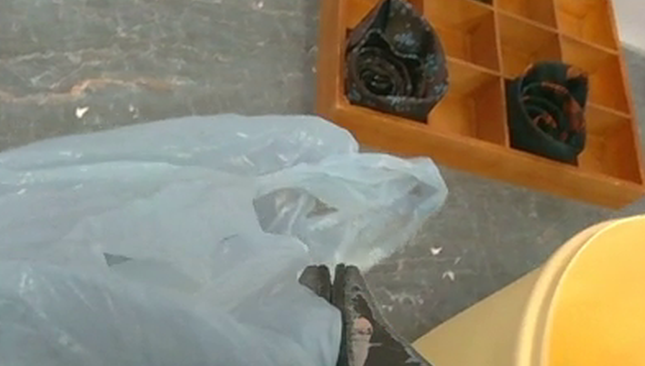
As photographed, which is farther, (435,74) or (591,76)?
(591,76)

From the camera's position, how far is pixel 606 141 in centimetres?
75.2

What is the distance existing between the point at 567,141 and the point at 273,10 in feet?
1.00

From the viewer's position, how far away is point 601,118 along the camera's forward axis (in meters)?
0.74

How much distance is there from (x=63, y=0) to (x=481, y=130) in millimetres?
390

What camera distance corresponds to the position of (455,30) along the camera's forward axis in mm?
734

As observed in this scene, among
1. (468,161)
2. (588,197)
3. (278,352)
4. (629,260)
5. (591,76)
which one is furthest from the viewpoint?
(591,76)

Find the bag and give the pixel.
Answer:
[12, 274]

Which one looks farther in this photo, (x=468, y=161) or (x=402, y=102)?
(x=468, y=161)

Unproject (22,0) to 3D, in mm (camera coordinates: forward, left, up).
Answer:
(564, 236, 143)

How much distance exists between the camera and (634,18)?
2.850 ft

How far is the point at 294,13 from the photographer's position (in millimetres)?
673

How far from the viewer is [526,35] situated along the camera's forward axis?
0.74m

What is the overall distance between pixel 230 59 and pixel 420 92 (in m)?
0.17

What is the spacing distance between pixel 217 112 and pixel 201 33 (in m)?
0.08

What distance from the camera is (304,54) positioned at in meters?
0.66

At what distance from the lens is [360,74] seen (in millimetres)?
624

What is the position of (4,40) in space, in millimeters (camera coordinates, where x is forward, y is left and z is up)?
(544, 241, 108)
